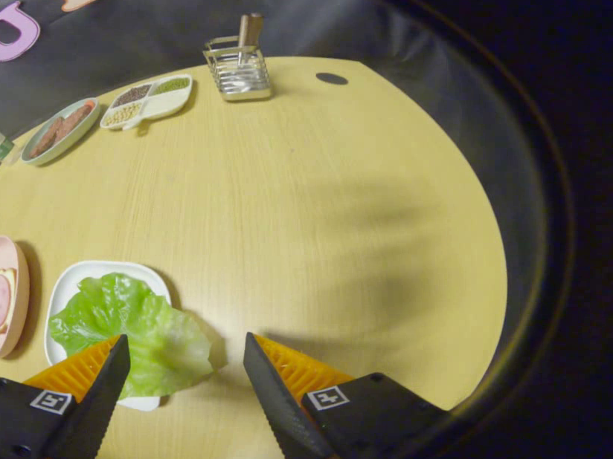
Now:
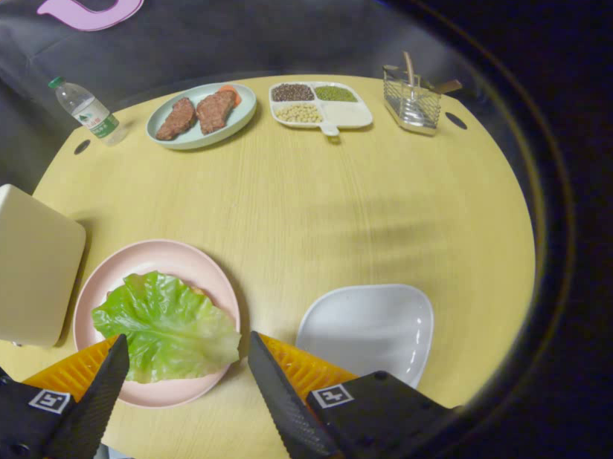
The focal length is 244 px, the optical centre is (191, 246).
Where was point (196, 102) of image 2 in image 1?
[66, 119]
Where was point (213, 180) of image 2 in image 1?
[46, 188]
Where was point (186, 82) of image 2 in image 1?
[77, 99]
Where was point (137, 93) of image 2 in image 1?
[41, 113]
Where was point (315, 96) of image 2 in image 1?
[147, 94]
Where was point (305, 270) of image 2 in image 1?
[72, 252]
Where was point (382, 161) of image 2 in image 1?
[181, 140]
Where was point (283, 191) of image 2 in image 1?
[81, 188]
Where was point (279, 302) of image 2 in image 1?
[53, 280]
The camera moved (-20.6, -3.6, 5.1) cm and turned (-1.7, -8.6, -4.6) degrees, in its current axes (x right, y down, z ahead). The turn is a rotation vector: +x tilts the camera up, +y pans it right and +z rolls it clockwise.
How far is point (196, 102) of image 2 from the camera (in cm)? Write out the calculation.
Same point in image 1: (66, 119)
Lens distortion: too large to triangulate
Depth by eye ≈ 41.6 cm
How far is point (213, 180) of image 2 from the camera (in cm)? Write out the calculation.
Same point in image 1: (46, 188)
Lens distortion: too large to triangulate
Depth by eye ≈ 31.7 cm
